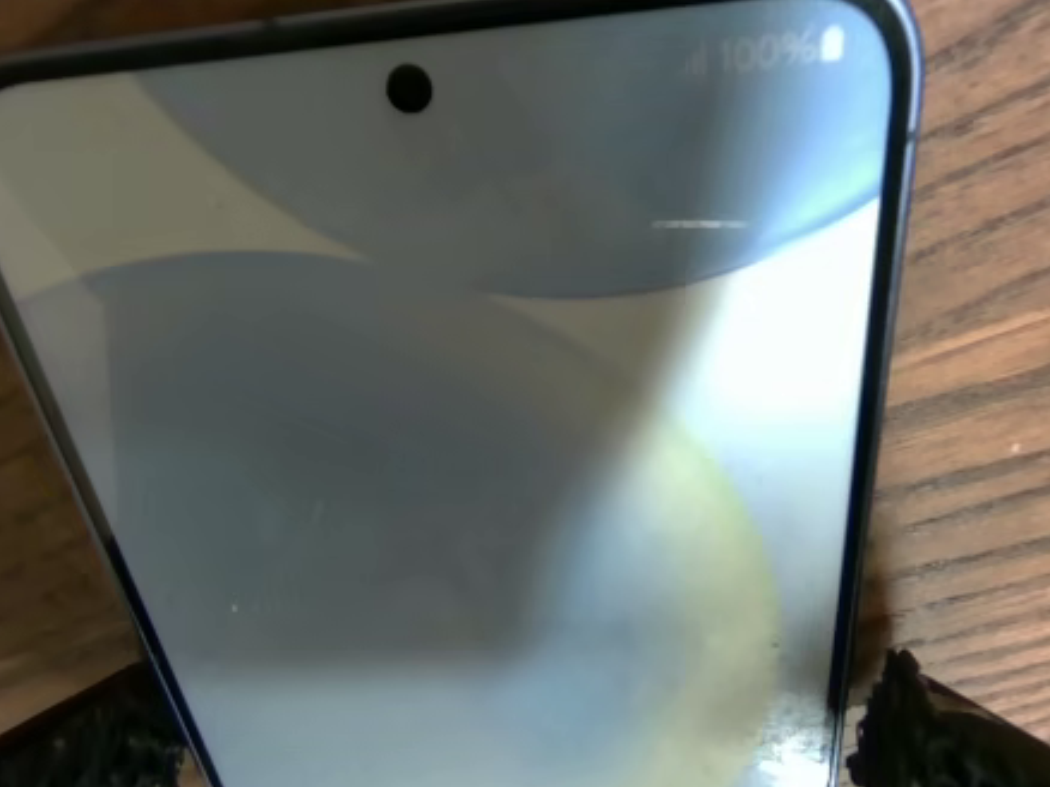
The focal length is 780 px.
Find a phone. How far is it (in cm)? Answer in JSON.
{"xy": [439, 262], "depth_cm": 6.7}
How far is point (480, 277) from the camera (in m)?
0.067
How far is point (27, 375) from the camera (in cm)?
7.4
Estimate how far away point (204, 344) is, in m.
0.070
